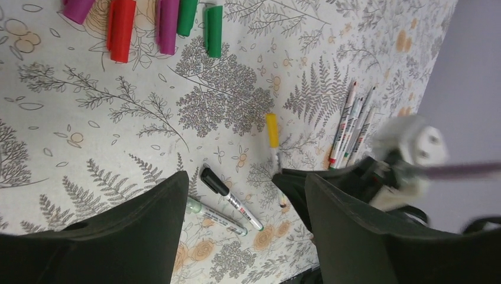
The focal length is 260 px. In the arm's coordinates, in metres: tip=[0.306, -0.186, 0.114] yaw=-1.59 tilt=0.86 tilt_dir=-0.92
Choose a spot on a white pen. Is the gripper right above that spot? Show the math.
White pen: pixel (209, 177)
Where the gripper would land: (167, 132)
Error right in the picture ≈ 0.034 m
Error up in the picture ≈ -0.054 m
Picture right, in the arm's axes = (cos(yaw), sin(yaw)) = (cos(-1.59), sin(-1.59)) = (-0.019, -1.000)
Picture up, in the arm's axes = (-sin(yaw), cos(yaw)) = (1.000, -0.019)
Move = error right * picture right + error up * picture up = 0.034 * (-0.019, -1.000) + (-0.054) * (1.000, -0.019) = (-0.055, -0.033) m
New position = tip + move = (0.306, -0.186) + (-0.055, -0.033) = (0.251, -0.219) m
Distance to move = sqrt((-0.055)^2 + (-0.033)^2) = 0.064 m
Lined up (within 0.02 m)? 0.064 >= 0.02, so no
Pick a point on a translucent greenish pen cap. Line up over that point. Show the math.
Translucent greenish pen cap: pixel (186, 14)
Where the gripper would land: (167, 132)
Error right in the picture ≈ 0.022 m
Error up in the picture ≈ 0.093 m
Picture right, in the arm's axes = (cos(yaw), sin(yaw)) = (cos(-1.59), sin(-1.59)) = (-0.019, -1.000)
Picture up, in the arm's axes = (-sin(yaw), cos(yaw)) = (1.000, -0.019)
Move = error right * picture right + error up * picture up = 0.022 * (-0.019, -1.000) + 0.093 * (1.000, -0.019) = (0.093, -0.024) m
New position = tip + move = (0.306, -0.186) + (0.093, -0.024) = (0.399, -0.210) m
Distance to move = sqrt(0.093^2 + (-0.024)^2) = 0.096 m
Lined up before the move (within 0.02 m)? 0.096 >= 0.02, so no
